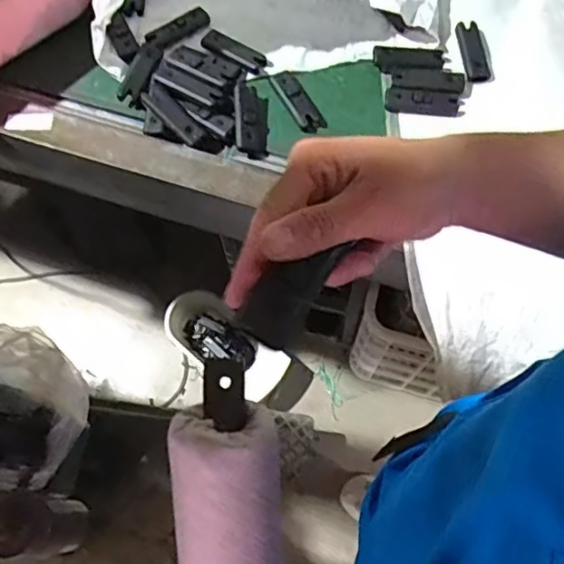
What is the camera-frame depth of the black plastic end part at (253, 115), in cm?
64.7
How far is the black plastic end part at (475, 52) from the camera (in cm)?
68.5
